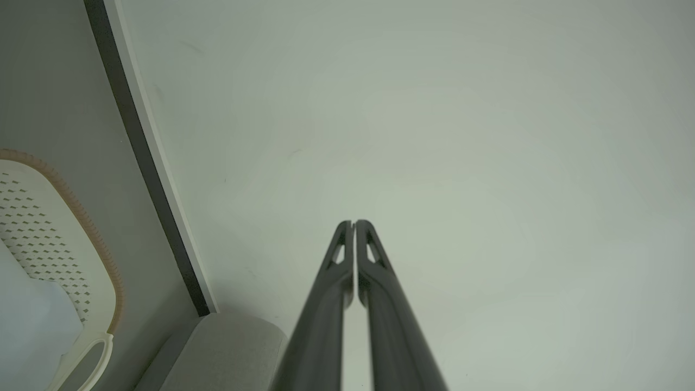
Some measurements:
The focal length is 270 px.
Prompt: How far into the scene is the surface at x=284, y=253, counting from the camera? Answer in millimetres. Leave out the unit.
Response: 719

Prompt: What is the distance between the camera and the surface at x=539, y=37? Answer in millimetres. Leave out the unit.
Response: 439

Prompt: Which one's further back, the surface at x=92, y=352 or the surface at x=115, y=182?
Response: surface at x=115, y=182

